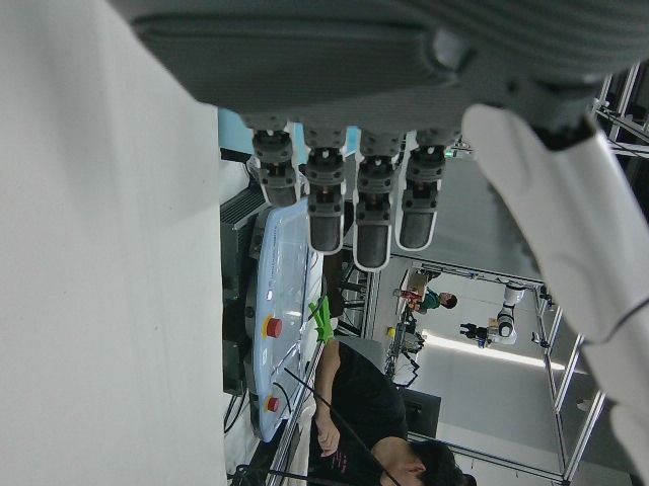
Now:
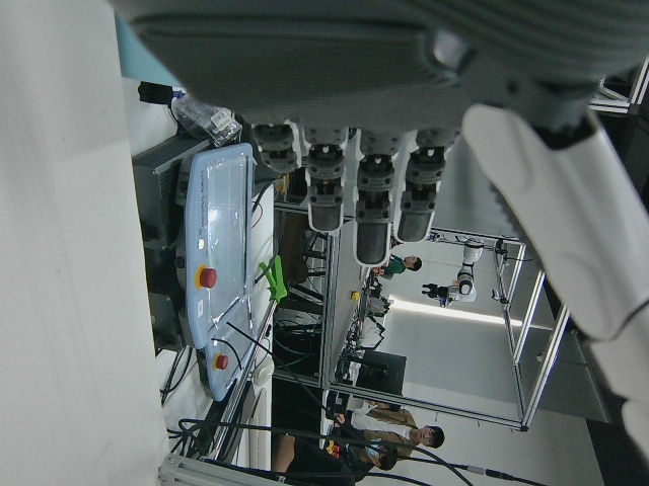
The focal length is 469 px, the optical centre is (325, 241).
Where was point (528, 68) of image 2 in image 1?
on the gripper
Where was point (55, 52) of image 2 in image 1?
[171, 133]
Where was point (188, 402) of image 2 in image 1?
[238, 442]
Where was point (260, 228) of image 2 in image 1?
[312, 272]
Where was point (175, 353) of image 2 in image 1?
[232, 396]
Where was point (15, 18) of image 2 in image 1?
[145, 108]
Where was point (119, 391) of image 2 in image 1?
[191, 438]
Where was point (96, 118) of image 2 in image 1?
[197, 188]
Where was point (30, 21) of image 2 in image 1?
[156, 109]
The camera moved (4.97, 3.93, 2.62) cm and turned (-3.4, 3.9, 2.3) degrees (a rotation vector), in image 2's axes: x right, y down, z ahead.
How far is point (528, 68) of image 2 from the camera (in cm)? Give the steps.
Same point in image 1: it moves with the camera, so can't triangulate
Depth ≈ 6.7 cm
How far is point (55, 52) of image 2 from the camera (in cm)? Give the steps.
Same point in image 1: (171, 133)
Lens distortion: small
Corrected for the turn = (171, 133) rotated by (3.4, -3.9, -2.3) degrees = (127, 107)
Shift in x = 127 − 55 = 72 px
Pixels from centre = 127 − 325 = -198 px
Depth = (focal length × move right − pixels from centre × move ahead) ÷ shift = (469 × 4.97 − (-198) × 2.62) ÷ 72 = (2330.93 − (-518.76)) ÷ 72 = 2849.69 ÷ 72 = 39.6 cm
